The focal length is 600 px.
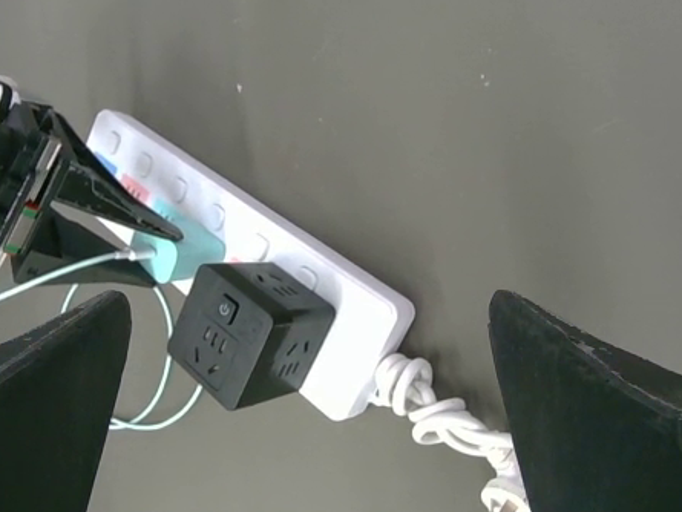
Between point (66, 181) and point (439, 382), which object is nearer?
point (66, 181)

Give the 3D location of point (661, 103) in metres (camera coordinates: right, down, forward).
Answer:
(0.158, -0.075, 0.294)

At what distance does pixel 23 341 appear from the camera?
107 millimetres

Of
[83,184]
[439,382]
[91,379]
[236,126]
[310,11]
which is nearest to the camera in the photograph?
[91,379]

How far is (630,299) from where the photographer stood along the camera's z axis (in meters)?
0.300

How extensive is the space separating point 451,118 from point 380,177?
2.18 inches

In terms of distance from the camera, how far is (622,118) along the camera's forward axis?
30.3 cm

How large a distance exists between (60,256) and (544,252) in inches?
10.42

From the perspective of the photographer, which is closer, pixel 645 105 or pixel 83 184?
pixel 645 105

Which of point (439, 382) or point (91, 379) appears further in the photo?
point (439, 382)

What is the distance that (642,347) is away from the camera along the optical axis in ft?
0.976

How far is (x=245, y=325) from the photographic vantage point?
1.016 ft

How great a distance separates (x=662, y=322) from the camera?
0.293 m

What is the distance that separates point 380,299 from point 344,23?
18.5cm

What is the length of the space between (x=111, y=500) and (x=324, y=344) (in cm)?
26.6

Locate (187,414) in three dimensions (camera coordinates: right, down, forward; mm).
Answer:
(-114, 117, 448)

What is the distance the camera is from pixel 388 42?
14.62 inches

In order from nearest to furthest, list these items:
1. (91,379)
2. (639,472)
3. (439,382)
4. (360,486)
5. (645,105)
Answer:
(639,472)
(91,379)
(645,105)
(439,382)
(360,486)

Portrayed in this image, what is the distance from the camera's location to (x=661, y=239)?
0.294m

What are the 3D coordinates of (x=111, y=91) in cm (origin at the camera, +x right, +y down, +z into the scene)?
(-20.0, -14.3, 50.7)

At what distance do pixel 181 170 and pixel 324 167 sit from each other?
10.4 cm

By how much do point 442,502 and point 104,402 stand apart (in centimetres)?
26.4

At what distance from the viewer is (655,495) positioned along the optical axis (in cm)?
7.8
